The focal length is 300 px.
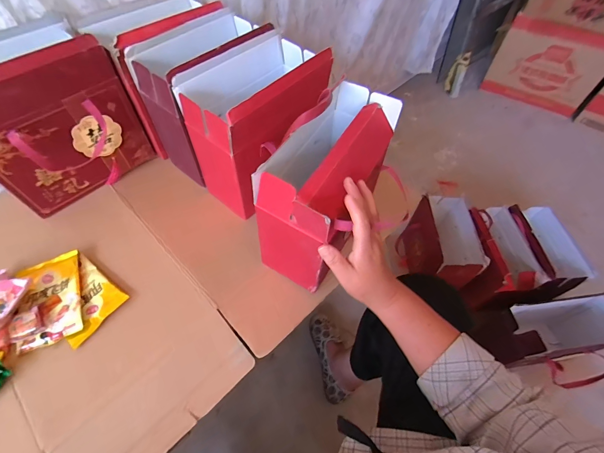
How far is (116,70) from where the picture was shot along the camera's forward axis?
0.55 meters

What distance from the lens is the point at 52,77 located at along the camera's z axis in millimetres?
479

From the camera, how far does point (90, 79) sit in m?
0.52

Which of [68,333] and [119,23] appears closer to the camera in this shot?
[68,333]

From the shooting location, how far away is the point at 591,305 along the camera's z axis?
2.593 feet

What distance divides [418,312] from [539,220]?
0.80 meters

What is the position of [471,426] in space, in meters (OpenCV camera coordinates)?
(0.200, 0.236, 0.350)

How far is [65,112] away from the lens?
1.723 ft

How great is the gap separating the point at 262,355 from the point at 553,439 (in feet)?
1.22

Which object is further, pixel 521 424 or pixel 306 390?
pixel 306 390

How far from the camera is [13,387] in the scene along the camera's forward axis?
0.44 metres

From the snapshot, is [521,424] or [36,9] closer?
[521,424]

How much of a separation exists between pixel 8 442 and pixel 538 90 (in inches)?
86.72

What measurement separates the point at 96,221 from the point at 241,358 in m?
0.41

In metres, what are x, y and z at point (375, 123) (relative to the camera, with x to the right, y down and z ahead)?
(0.122, -0.169, 0.489)

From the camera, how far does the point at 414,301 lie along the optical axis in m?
0.41

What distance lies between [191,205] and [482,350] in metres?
0.58

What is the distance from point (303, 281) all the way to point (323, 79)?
0.38 metres

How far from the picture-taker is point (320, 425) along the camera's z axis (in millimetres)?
839

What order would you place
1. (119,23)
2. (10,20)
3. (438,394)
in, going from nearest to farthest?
(438,394)
(10,20)
(119,23)

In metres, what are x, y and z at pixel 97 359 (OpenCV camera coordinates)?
(-0.324, 0.211, 0.470)

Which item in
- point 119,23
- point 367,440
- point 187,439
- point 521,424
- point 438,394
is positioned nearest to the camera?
point 521,424

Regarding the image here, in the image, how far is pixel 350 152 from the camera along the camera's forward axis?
43.8 cm
